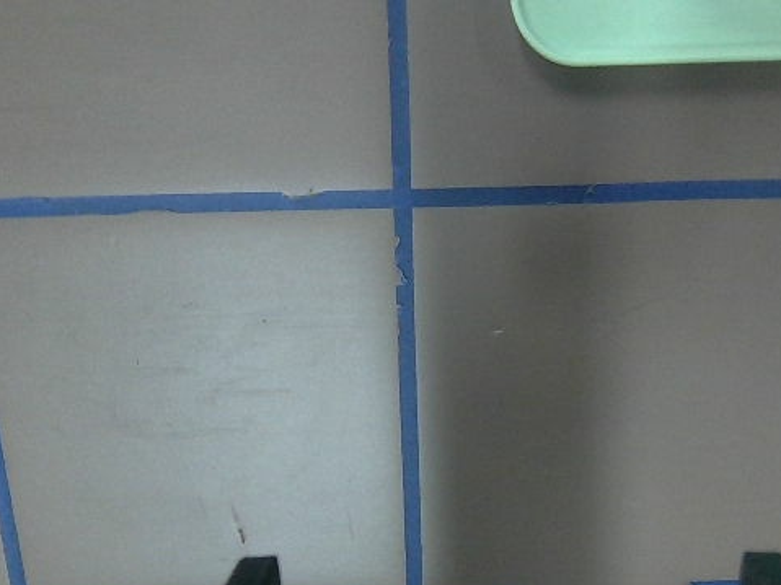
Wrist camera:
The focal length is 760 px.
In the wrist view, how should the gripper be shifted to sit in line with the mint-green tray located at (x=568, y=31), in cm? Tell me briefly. Move 4.0 cm to the right and 16.8 cm up.
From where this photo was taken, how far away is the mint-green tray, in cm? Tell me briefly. Maybe 38.5 cm.
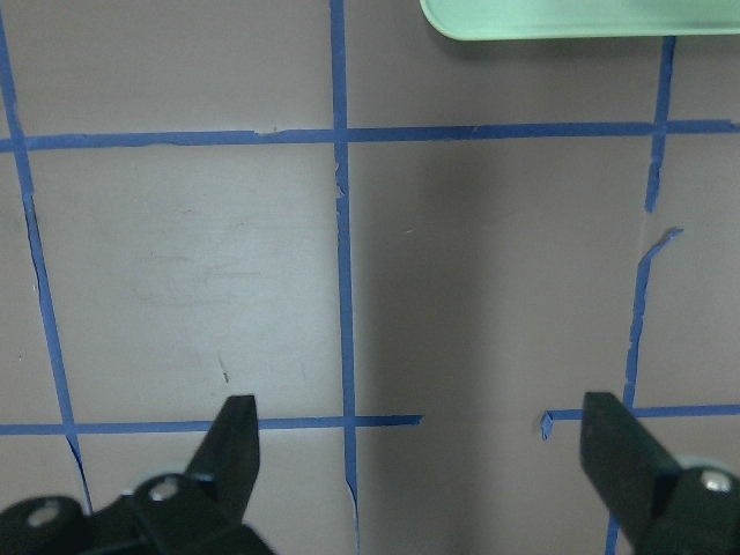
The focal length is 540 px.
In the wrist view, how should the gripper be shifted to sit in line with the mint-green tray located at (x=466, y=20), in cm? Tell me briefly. Move 4.4 cm to the right and 16.9 cm up.
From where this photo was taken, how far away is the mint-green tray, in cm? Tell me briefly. Maybe 38.1 cm.
